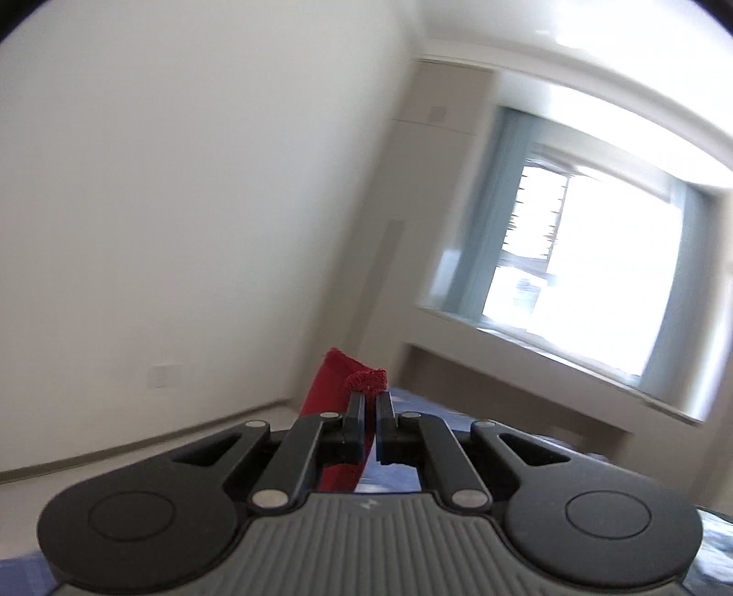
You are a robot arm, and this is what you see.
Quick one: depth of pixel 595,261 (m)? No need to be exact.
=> The depth is 1.98 metres.
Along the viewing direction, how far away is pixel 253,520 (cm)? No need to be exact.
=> It's 5 centimetres away.
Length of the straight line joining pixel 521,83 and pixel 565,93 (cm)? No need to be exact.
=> 30 centimetres or so.
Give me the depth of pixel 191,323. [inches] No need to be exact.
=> Close to 46 inches.
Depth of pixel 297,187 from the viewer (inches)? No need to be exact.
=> That's 55 inches.
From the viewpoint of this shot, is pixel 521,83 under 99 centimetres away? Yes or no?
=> no
